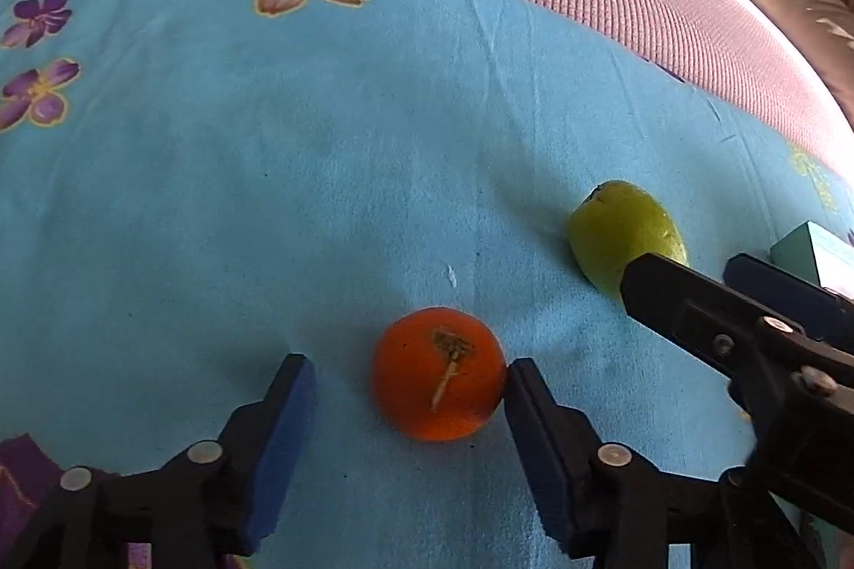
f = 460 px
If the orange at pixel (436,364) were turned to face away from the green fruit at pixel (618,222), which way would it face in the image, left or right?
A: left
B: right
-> A
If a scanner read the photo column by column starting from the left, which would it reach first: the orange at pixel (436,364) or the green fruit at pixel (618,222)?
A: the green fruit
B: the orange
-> B
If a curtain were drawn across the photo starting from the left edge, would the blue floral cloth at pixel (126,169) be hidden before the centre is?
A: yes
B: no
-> A
